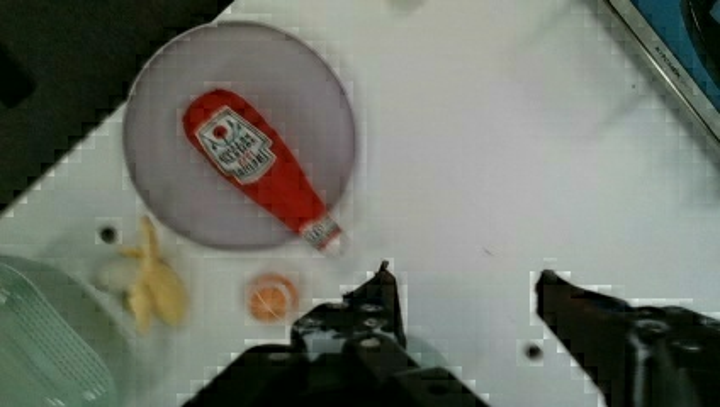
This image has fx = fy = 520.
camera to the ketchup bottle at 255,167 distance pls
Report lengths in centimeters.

54.5 centimeters

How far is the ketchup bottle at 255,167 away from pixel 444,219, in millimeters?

210 millimeters

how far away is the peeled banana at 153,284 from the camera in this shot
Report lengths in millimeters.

559 millimeters

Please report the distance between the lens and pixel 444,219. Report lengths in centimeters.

57.2 centimeters

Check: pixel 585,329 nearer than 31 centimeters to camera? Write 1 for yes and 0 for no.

1

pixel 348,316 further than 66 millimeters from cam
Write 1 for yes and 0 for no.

1

